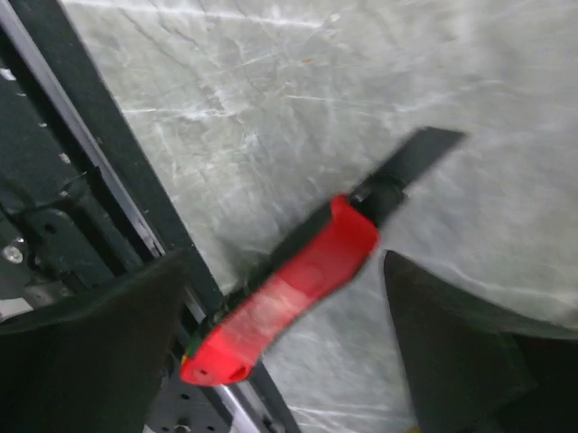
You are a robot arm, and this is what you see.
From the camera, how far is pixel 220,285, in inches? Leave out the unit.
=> 7.4
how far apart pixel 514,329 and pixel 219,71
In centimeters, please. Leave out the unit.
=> 11.9
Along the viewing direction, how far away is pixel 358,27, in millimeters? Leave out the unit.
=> 115
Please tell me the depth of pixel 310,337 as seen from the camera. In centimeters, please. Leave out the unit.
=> 20.2
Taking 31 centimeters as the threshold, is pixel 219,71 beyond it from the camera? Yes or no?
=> No.
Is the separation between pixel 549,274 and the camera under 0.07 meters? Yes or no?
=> No.
